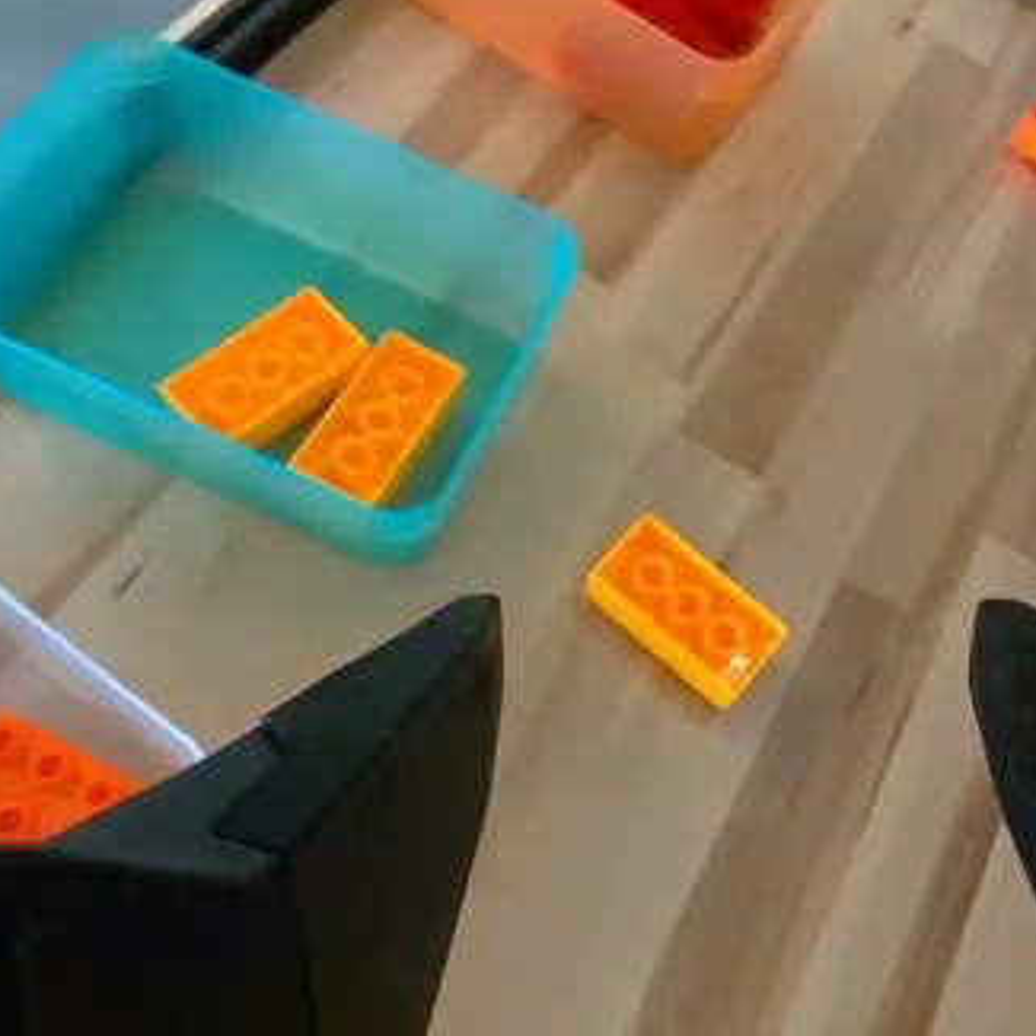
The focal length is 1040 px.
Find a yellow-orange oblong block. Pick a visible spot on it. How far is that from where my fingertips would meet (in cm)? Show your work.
Where the fingertips would meet: pixel (755, 653), depth ≈ 11.0 cm
Yellow-orange oblong block: pixel (686, 607), depth ≈ 35.8 cm
Ahead = object depth - fingertip depth = 35.8 - 11.0 = 24.8 cm
Right of the fingertips ≈ -0.1 cm
Down from the fingertips ≈ 2.8 cm
Distance = √(ahead² + right² + down²) = √(24.8² + (-0.1)² + 2.8²) = 25.0 cm
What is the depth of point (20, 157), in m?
0.339
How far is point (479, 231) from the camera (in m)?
0.379
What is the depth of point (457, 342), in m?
0.405
